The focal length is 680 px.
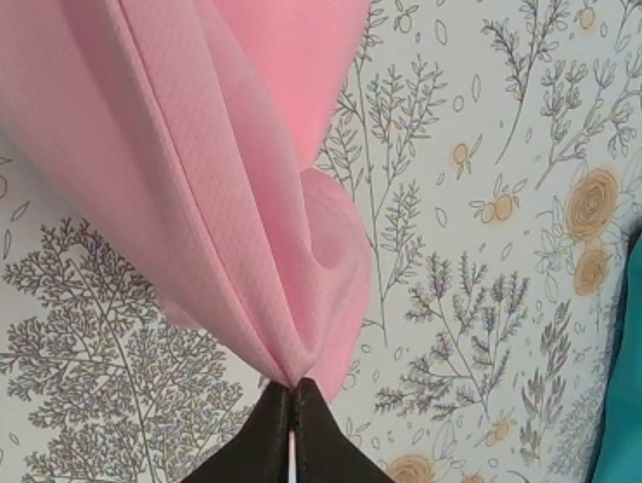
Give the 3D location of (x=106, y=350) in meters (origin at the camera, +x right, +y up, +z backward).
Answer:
(-0.081, -0.041, -0.251)

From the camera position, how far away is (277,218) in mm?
169

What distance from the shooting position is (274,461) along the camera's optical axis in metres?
0.094

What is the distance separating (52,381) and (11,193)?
0.235 ft

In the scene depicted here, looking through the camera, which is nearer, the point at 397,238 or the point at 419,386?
the point at 397,238

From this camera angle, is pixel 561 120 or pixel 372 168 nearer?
pixel 372 168

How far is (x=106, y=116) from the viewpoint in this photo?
0.514 ft

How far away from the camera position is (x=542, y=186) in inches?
13.66

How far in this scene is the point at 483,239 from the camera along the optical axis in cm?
33.7

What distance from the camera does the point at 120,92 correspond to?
151 millimetres

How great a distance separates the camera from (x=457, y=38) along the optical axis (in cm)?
29.3

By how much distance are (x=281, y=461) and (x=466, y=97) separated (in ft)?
0.783

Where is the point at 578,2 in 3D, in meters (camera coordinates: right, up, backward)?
(0.117, 0.108, -0.323)

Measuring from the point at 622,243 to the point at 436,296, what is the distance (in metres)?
0.134

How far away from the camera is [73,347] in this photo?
0.244 m

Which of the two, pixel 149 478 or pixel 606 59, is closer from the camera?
pixel 149 478

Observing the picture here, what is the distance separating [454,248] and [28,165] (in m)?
0.194

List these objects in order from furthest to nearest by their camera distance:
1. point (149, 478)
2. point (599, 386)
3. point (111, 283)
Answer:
point (599, 386)
point (149, 478)
point (111, 283)

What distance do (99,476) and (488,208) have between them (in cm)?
21.4

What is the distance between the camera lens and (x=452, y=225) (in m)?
0.323

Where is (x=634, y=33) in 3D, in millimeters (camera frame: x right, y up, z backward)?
(154, 101, -348)

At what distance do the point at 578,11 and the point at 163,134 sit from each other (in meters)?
0.248

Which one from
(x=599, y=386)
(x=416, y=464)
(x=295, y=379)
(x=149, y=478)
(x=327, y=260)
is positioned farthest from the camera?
(x=599, y=386)
